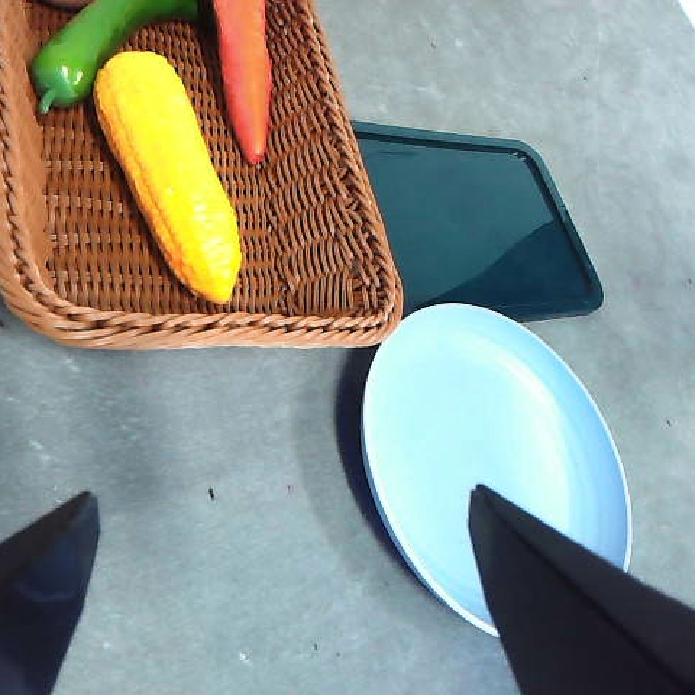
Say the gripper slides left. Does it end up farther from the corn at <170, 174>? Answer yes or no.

no

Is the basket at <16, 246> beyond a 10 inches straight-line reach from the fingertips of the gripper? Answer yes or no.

no

